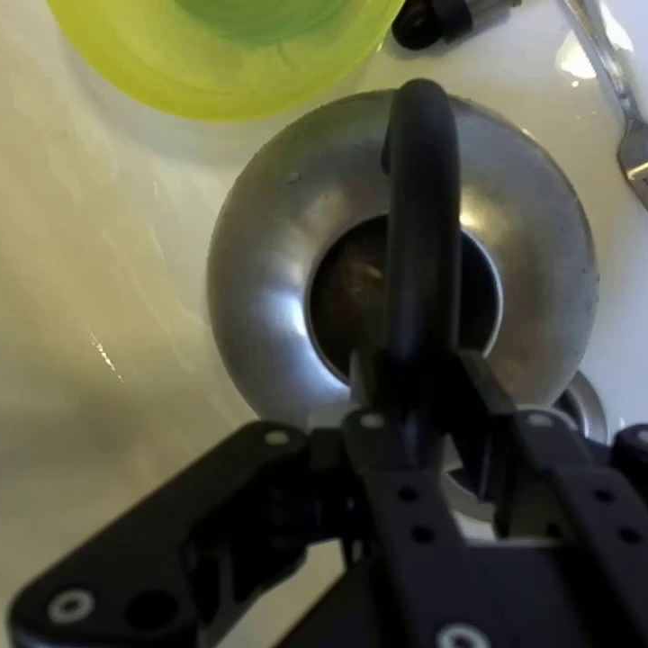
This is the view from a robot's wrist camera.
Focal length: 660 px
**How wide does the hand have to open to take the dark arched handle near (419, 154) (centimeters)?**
1.6 cm

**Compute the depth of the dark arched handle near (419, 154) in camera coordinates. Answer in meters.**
0.159 m

